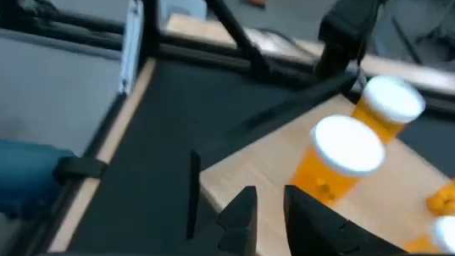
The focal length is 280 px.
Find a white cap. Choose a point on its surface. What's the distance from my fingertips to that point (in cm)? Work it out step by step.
Where the fingertips would meet: pixel (269, 196), depth ≈ 10.9 cm
White cap: pixel (347, 144), depth ≈ 17.1 cm
Ahead = object depth - fingertip depth = 17.1 - 10.9 = 6.2 cm
Right of the fingertips ≈ 5.5 cm
Down from the fingertips ≈ -2.1 cm
Distance = √(ahead² + right² + down²) = √(6.2² + 5.5² + (-2.1)²) = 8.5 cm
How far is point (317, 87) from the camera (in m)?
0.267
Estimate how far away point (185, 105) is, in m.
0.466
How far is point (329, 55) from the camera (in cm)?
51.5
